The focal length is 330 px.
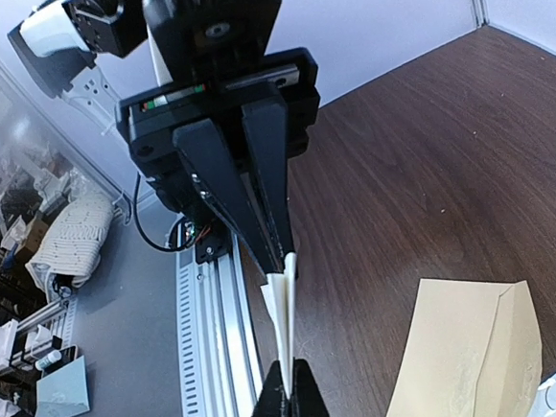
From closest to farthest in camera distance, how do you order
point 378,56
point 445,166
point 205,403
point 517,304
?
point 517,304 → point 205,403 → point 445,166 → point 378,56

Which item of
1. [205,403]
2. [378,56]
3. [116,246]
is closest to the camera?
[205,403]

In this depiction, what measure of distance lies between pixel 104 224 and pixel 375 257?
24.95 inches

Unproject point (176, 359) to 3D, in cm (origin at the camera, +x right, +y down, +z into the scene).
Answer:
(-14.9, 22.2, 42.8)

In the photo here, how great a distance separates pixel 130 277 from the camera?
60.3 cm

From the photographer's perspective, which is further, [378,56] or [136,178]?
[136,178]

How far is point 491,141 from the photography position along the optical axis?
0.397 meters

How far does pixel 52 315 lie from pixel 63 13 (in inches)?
29.50

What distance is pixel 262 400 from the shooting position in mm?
70

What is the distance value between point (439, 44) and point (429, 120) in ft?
0.928

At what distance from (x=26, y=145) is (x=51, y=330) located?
0.782 metres

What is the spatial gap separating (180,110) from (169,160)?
0.051 meters

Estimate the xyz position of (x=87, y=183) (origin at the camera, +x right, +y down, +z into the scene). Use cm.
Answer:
(-54.1, -6.8, 81.7)

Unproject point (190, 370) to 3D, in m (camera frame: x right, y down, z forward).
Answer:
(-0.123, 0.226, 0.406)

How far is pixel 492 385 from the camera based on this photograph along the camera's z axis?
23.2 cm

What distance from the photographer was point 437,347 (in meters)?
0.285

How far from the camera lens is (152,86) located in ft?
1.951

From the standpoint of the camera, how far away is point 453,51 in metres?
0.564

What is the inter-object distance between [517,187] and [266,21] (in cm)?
40.0

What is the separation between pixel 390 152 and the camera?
48.2cm

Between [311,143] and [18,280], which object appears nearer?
[311,143]

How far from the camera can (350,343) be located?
33.7 centimetres

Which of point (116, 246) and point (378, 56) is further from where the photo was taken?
point (116, 246)
